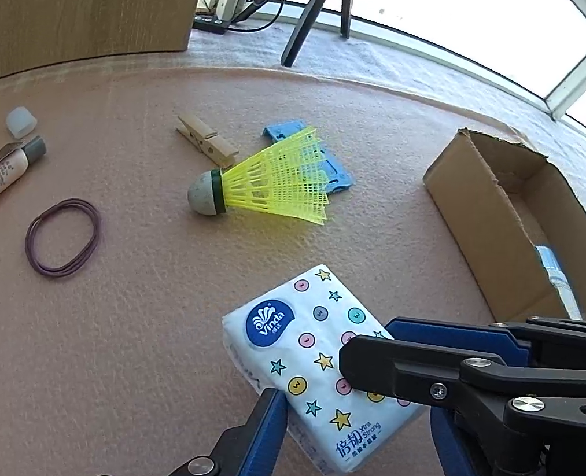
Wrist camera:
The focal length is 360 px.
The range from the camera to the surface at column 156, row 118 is 25.6 cm.
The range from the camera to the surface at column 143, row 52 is 31.7 cm.
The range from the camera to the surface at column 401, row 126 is 35.6 cm.
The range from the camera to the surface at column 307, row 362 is 11.8 cm.
